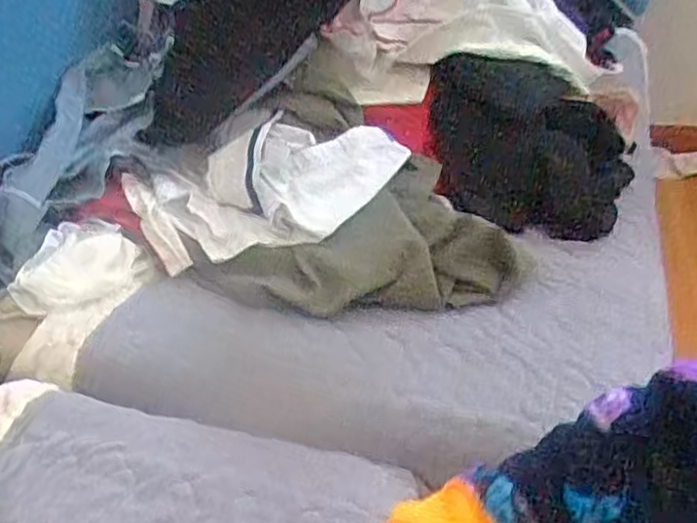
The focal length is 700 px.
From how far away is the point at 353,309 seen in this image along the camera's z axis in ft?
2.172

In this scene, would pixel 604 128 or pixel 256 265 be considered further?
pixel 604 128

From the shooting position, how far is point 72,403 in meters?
0.587

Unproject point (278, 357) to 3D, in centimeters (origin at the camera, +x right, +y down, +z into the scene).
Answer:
(-6.2, 8.6, 61.6)

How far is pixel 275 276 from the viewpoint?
26.65 inches

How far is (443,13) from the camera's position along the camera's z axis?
85.3 cm

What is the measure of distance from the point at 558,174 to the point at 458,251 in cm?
34.6

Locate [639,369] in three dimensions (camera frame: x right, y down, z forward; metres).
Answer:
(0.237, 0.088, 0.579)

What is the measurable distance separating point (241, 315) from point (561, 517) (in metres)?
0.412

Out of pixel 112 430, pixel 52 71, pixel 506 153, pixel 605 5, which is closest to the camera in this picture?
pixel 112 430

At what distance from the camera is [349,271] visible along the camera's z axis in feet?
2.221

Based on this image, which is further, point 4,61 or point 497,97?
point 497,97

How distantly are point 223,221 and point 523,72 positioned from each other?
0.409 meters

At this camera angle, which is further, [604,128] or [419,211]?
[604,128]

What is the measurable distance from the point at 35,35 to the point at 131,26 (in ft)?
0.617

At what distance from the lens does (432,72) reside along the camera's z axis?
0.885 m

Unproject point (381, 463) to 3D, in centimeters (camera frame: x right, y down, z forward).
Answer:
(2.5, 15.9, 54.6)

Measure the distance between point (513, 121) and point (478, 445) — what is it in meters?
0.503

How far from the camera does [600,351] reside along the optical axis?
1.948 ft

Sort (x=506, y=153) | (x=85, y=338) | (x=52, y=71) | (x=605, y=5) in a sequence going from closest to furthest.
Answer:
(x=85, y=338) → (x=52, y=71) → (x=506, y=153) → (x=605, y=5)

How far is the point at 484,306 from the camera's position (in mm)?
650

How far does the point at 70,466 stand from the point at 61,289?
0.217 m

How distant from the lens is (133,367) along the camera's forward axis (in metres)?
0.627
